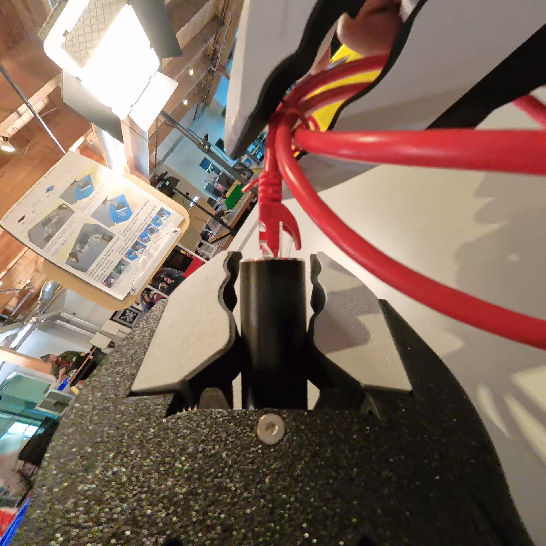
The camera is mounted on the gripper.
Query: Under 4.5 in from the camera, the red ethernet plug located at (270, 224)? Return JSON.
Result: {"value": true}
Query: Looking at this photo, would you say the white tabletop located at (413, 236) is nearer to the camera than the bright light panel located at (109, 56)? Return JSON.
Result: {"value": true}
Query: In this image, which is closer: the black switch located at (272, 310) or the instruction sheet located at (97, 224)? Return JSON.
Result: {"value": "black switch"}
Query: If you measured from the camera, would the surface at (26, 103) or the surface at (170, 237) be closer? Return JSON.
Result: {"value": "surface at (170, 237)"}
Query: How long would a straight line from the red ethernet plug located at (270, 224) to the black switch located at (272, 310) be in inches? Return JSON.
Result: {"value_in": 1.3}
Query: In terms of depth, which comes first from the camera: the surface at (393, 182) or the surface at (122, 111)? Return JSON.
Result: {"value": "surface at (393, 182)"}
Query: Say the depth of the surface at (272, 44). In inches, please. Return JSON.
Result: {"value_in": 2.8}
